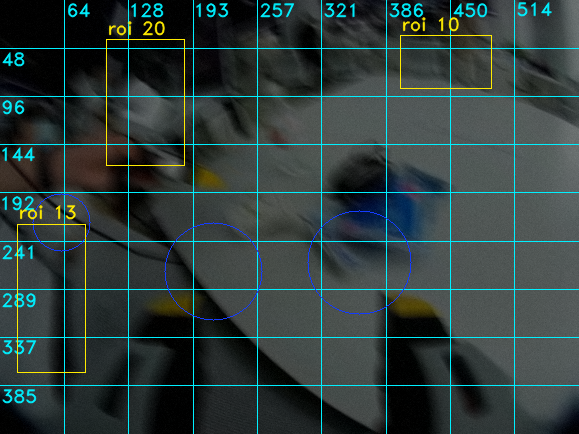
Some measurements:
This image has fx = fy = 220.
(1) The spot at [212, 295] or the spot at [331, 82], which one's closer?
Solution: spot at [212, 295]
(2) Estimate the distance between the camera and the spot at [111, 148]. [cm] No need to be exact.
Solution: 20
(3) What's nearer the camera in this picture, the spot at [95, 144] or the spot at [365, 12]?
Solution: spot at [95, 144]
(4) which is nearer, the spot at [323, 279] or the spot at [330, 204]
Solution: spot at [323, 279]
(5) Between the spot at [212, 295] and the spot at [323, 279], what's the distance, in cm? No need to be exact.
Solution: 15
